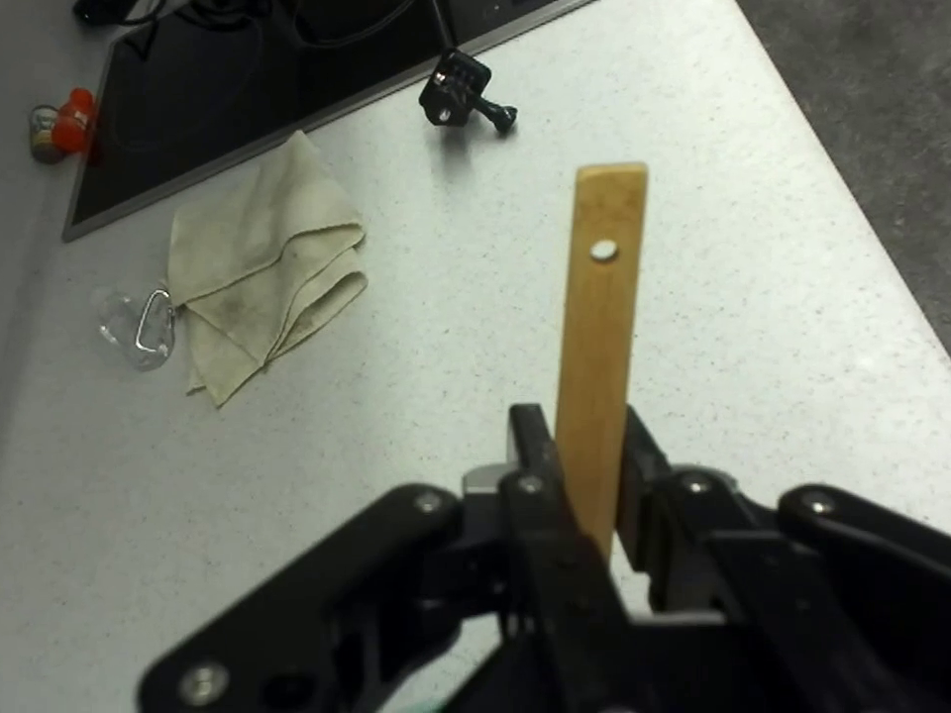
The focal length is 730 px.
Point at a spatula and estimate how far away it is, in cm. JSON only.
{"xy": [602, 317], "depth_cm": 13.5}
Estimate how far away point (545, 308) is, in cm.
39.8
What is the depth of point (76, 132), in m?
0.721
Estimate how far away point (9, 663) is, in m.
0.438
